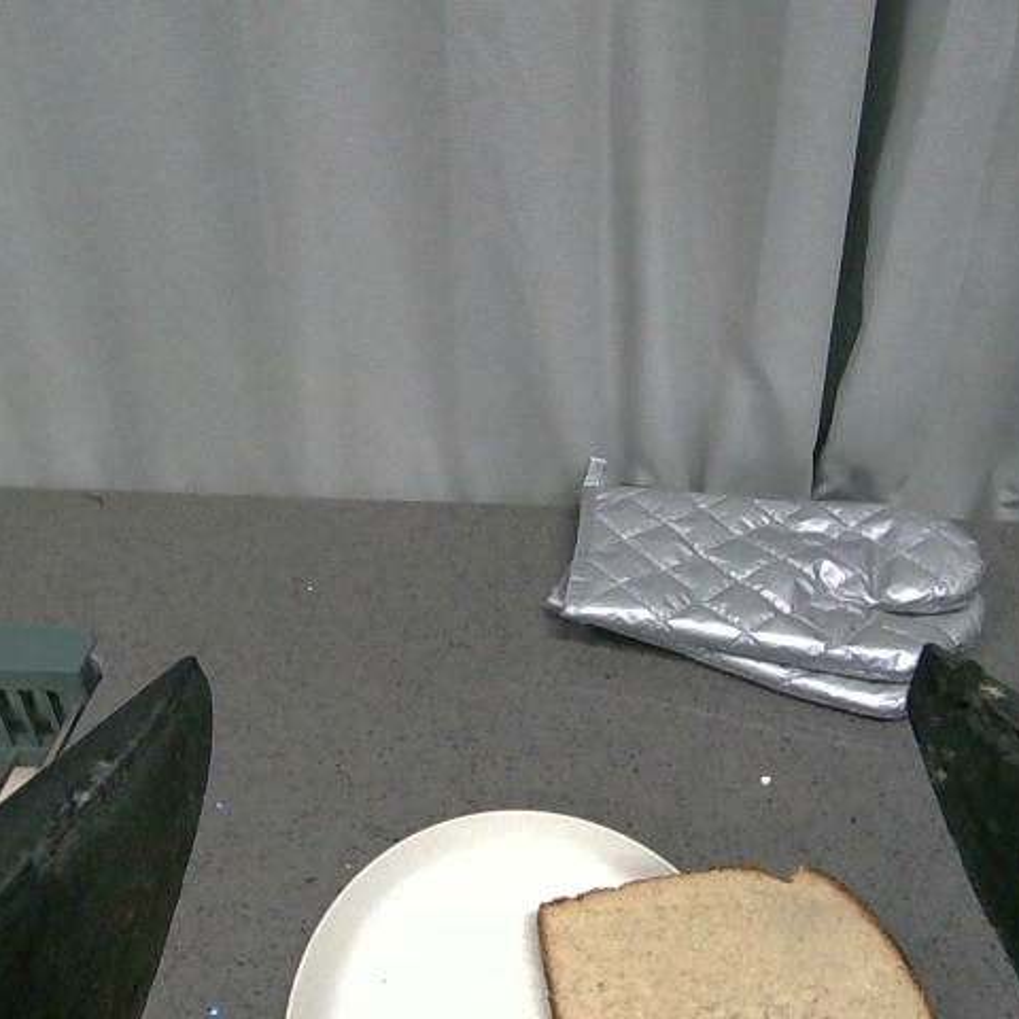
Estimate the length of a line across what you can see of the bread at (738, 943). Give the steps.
Real span ≈ 13.5 cm
Edges: (542, 943), (894, 943)
Span in the image = 894 − 542 = 352 px
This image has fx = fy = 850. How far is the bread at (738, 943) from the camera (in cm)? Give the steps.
Depth = focal length × real span ÷ span in the image = 850 × 13.5 ÷ 352 = 32.6 cm
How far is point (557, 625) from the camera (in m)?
0.532
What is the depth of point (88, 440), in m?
0.631
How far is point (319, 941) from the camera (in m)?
0.343
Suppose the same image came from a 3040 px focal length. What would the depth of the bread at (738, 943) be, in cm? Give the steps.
Depth = focal length × real span ÷ span in the image = 3040 × 13.5 ÷ 352 = 116.6 cm
